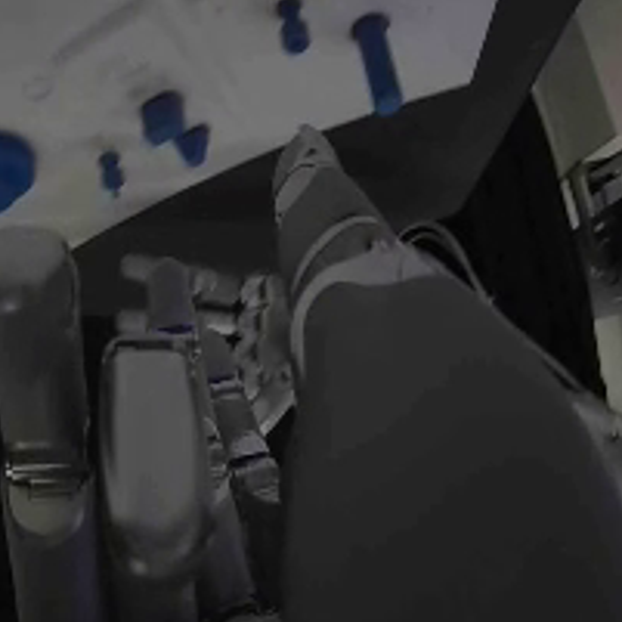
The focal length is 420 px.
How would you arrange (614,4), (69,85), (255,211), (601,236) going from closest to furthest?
(69,85) → (255,211) → (614,4) → (601,236)

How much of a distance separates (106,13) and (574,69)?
1.51 m

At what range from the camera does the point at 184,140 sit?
245 millimetres

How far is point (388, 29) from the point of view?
0.21 meters

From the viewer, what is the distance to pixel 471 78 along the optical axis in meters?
0.30

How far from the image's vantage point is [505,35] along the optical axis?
10.04 inches

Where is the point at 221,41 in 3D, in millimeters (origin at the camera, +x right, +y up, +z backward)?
(-45, 107, -192)

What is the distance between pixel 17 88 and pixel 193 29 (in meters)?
0.09

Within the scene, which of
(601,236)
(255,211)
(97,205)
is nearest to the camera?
(97,205)

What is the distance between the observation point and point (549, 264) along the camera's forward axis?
52.90 inches

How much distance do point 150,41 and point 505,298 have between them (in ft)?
4.49

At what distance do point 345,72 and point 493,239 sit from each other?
1241mm

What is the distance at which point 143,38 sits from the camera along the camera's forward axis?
0.563 ft

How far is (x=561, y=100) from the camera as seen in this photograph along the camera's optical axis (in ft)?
4.15

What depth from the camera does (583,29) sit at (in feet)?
3.56

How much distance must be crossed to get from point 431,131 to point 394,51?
0.15 m

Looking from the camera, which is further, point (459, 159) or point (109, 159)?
point (459, 159)

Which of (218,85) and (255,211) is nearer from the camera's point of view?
(218,85)

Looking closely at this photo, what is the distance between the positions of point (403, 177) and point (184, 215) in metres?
0.24

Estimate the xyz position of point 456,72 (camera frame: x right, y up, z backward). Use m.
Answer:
(0.106, 0.145, -0.286)

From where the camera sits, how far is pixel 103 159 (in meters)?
0.23

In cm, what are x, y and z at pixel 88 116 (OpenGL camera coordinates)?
(-12.1, 8.7, -20.4)

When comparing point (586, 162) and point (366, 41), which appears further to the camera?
point (586, 162)
